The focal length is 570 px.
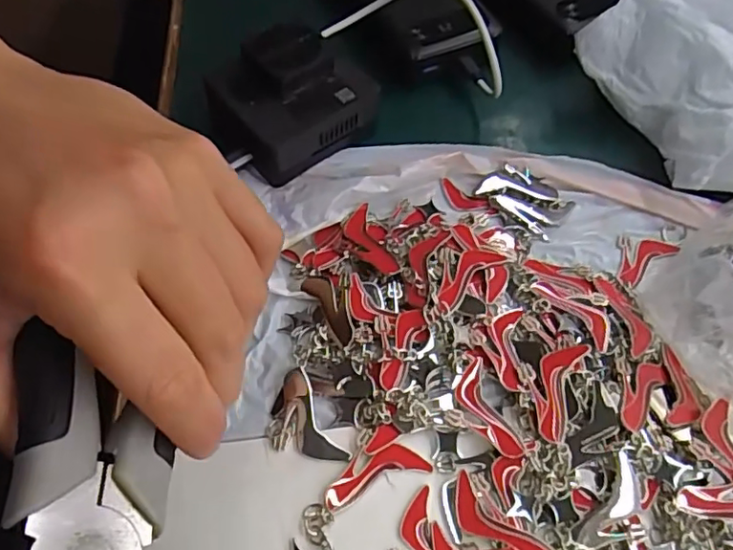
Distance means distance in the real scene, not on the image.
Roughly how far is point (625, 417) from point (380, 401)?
106 millimetres

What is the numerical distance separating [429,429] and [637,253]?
15.5 cm

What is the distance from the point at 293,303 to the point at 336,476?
8.8 cm

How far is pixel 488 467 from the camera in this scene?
0.242 metres

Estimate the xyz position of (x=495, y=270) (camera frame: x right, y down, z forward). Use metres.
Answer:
(0.066, -0.002, 0.295)

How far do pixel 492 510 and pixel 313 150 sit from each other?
20.5 centimetres

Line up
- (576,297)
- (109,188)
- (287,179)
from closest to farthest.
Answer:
(109,188) → (576,297) → (287,179)

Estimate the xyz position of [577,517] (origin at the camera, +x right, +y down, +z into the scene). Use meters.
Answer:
(0.086, 0.099, 0.231)

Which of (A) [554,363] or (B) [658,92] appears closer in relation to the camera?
(A) [554,363]

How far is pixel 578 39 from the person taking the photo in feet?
1.109

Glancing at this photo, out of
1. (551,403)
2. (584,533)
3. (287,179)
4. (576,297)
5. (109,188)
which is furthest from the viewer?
(287,179)

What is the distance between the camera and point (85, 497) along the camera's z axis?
13.8 cm

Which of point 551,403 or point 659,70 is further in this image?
point 659,70

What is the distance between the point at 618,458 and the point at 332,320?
14.0 cm

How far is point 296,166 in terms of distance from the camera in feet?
1.052

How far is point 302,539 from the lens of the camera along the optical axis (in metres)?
0.229

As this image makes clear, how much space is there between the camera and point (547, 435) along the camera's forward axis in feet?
0.808

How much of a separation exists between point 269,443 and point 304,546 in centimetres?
4.5

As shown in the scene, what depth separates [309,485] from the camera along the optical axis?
9.43 inches

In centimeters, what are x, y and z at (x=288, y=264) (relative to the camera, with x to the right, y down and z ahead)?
(-4.1, -0.5, 29.7)

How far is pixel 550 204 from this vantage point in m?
0.321

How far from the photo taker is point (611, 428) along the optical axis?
247mm

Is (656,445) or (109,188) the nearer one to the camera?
(109,188)
